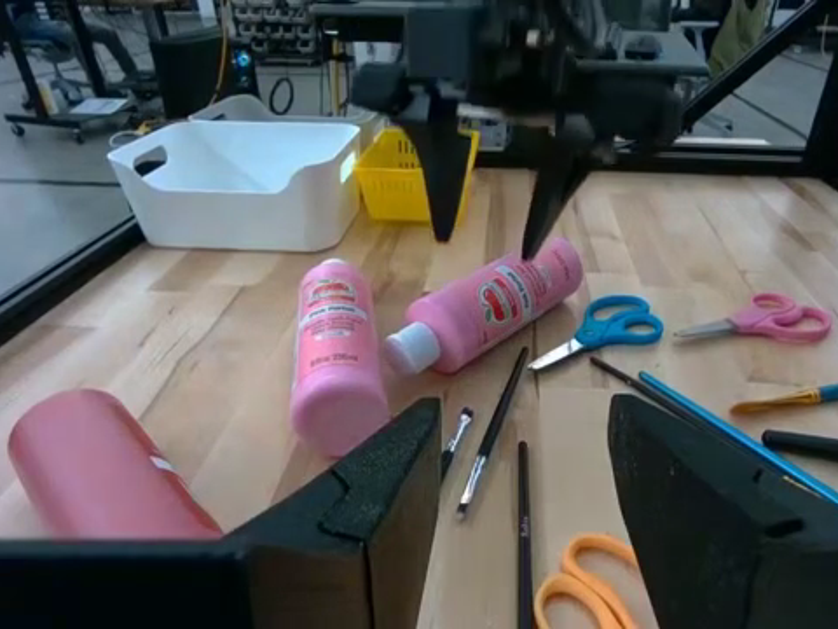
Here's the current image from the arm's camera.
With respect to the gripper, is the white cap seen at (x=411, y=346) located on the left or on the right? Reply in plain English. With the gripper as reference, the white cap seen at (x=411, y=346) sits to the left.
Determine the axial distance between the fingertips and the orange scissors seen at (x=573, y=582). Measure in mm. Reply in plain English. The axial distance from the jaws to the orange scissors seen at (x=573, y=582) is 86 mm.
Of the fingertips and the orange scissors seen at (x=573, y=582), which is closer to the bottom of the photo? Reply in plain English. The orange scissors seen at (x=573, y=582) is nearer the bottom of the photo than the fingertips.
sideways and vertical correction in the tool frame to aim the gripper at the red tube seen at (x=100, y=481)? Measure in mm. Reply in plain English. To center the red tube seen at (x=100, y=481) on the tool axis, the gripper moves 155 mm left and 76 mm down.
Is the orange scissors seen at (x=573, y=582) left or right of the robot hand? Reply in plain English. The orange scissors seen at (x=573, y=582) is positioned to the gripper's right.
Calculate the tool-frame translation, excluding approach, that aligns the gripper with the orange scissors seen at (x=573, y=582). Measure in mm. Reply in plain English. In the tool frame, pointing the fingers straight at the orange scissors seen at (x=573, y=582) calls for a shift of 30 mm right and 127 mm down.
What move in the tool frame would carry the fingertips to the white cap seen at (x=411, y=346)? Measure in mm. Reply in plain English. In the end effector's own frame, reaching the white cap seen at (x=411, y=346) takes a move of 48 mm left, 70 mm down and 205 mm forward.
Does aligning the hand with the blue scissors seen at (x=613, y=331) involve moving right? Yep.
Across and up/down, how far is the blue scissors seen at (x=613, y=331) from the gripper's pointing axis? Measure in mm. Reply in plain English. To center the blue scissors seen at (x=613, y=331) on the tool axis, the gripper moves 84 mm right and 86 mm down.
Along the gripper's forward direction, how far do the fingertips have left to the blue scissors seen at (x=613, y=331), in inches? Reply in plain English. Along where the gripper points, the separation between its tips and the blue scissors seen at (x=613, y=331) is 10.7 in.
